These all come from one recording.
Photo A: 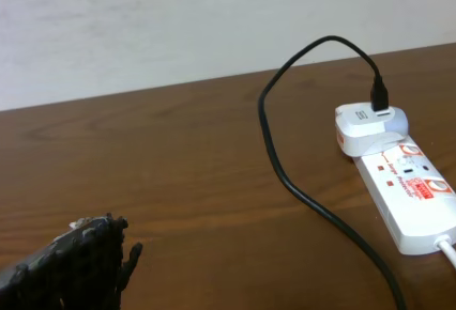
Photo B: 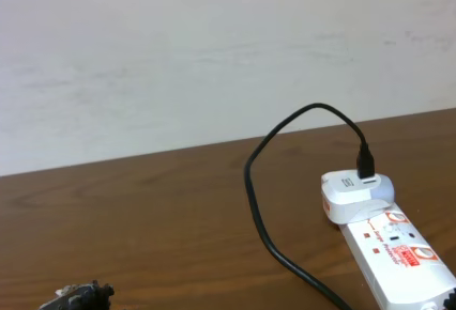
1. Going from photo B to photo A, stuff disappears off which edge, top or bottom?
top
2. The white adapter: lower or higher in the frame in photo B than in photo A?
lower
